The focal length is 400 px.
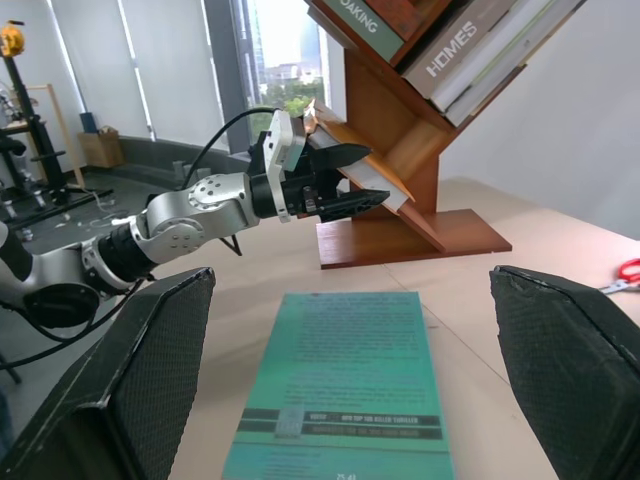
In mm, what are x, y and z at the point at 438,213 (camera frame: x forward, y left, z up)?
(689, -213, 47)

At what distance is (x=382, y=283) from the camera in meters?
0.52

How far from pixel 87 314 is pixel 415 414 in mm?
334

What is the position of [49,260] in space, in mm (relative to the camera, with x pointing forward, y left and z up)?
(388, 268, -20)

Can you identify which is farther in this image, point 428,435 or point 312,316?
point 312,316

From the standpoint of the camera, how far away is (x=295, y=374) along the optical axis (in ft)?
1.14

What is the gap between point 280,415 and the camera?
309 mm

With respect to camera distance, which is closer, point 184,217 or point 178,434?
point 178,434

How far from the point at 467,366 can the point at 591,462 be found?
0.34 metres

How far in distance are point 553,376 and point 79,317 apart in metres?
0.44

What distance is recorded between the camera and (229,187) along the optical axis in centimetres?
40.1

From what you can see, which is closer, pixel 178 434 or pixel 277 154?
pixel 178 434

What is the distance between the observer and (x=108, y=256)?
40.0 centimetres

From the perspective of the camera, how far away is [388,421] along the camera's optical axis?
0.965 feet

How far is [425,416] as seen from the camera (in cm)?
29.4

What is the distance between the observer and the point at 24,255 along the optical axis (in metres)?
0.37

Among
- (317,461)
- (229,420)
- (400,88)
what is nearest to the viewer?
(317,461)

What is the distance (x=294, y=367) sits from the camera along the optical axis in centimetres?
35.8

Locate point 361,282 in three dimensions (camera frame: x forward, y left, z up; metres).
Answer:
(0.530, -0.060, -0.057)

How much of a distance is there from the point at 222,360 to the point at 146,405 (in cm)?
37.1

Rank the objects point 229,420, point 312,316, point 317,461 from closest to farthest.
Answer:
1. point 317,461
2. point 229,420
3. point 312,316

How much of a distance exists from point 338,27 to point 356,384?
15.93 inches

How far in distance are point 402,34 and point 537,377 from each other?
47.0cm
